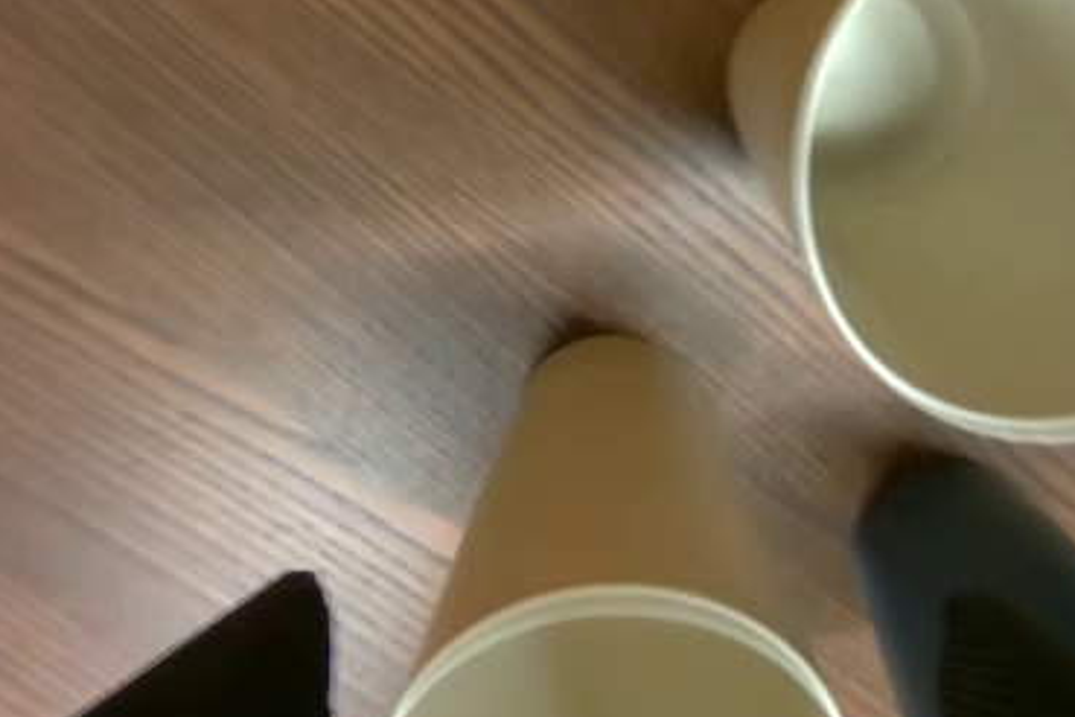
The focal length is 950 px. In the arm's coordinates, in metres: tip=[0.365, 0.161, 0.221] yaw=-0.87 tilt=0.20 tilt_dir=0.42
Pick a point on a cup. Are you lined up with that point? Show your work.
Cup: at (1064, 88)
Where the gripper would land: (606, 210)
Gap right in the image ~ 0.108 m
Gap up in the image ~ 0.045 m
Image right, in the arm's axes = (cos(yaw), sin(yaw)) = (cos(-0.87), sin(-0.87)) = (0.645, -0.764)
Image up, in the arm's axes = (-sin(yaw), cos(yaw)) = (0.764, 0.645)
Move = gap right * image right + gap up * image up = 0.108 * (0.645, -0.764) + 0.045 * (0.764, 0.645) = (0.104, -0.053) m
Goal = tip + move = (0.365, 0.161) + (0.104, -0.053) = (0.469, 0.108) m
Distance to move = sqrt(0.104**2 + (-0.053)**2) = 0.117 m
Lined up (within 0.02 m)? 0.117 >= 0.02, so no
